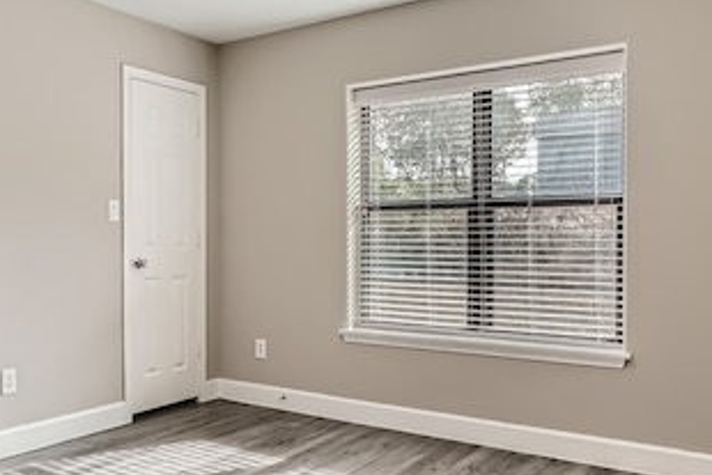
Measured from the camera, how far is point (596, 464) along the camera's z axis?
148 inches

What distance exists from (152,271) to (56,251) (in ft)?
2.51

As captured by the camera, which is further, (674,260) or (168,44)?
(168,44)

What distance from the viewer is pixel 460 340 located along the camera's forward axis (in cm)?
412

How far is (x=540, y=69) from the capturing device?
393 cm

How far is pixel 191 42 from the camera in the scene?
477 centimetres

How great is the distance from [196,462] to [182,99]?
2.37 meters

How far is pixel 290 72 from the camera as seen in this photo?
15.5 ft

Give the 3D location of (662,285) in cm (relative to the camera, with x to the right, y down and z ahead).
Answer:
(140, 22, 362)

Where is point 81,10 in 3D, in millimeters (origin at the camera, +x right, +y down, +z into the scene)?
(-1570, -1298, 3936)

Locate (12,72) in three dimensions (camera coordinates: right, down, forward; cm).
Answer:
(-179, -86, 356)

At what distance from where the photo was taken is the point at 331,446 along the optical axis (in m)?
3.96

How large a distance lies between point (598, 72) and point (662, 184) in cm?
64

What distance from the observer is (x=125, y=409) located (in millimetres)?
4240

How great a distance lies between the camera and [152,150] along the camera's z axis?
4.46 metres

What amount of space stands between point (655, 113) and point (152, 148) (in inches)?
110

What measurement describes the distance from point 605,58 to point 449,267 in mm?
1346

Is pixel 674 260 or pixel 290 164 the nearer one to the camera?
pixel 674 260

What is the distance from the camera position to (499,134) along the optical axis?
4066 millimetres

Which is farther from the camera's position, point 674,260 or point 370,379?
point 370,379

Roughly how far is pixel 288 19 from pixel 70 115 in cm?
150
